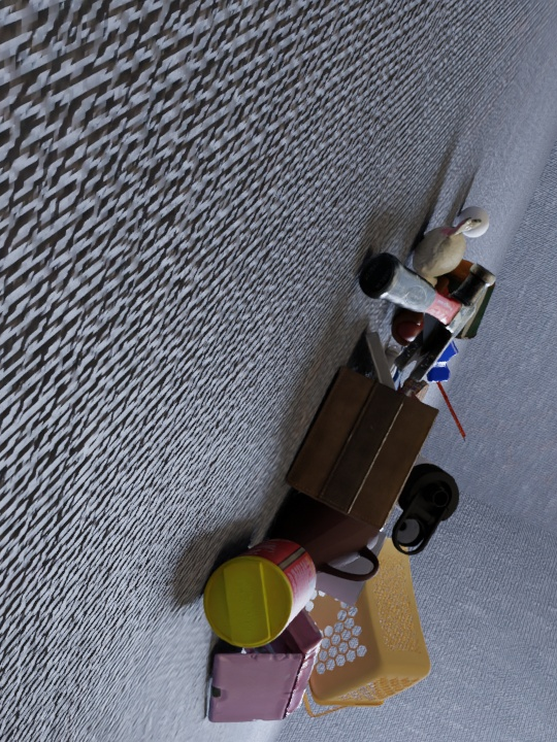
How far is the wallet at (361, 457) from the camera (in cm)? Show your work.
Edges: (386, 386), (327, 506)
Real span ≈ 12.0 cm
Span in the image = √((386 − 327)² + (506 − 386)²) = 134 px
Focal length ≈ 950 px
Depth = focal length × real span ÷ span in the image = 950 × 12.0 ÷ 134 = 85.1 cm
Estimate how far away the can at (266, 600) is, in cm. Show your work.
Edges: (203, 592), (315, 592)
Real span ≈ 8.9 cm
Span in the image = 315 − 203 = 112 px
Depth = focal length × real span ÷ span in the image = 950 × 8.9 ÷ 112 = 75.5 cm
